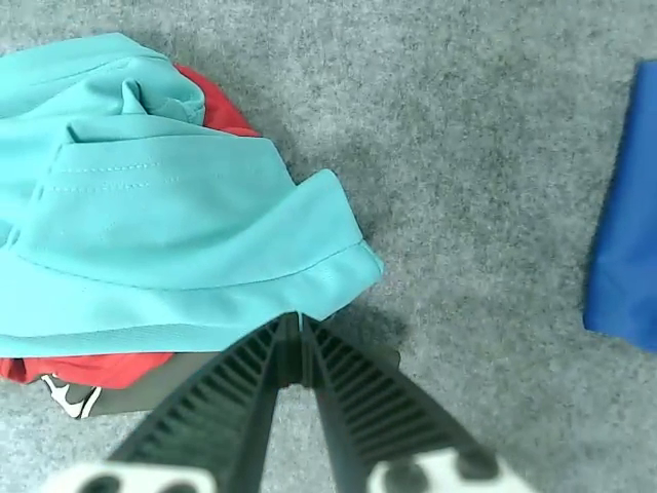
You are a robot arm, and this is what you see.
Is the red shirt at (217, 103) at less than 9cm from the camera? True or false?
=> false
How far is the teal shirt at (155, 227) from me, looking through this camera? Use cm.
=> 17cm
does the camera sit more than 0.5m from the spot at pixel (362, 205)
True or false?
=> false
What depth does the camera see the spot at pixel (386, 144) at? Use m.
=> 0.26m
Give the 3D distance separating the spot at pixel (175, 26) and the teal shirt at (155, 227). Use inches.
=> 6in
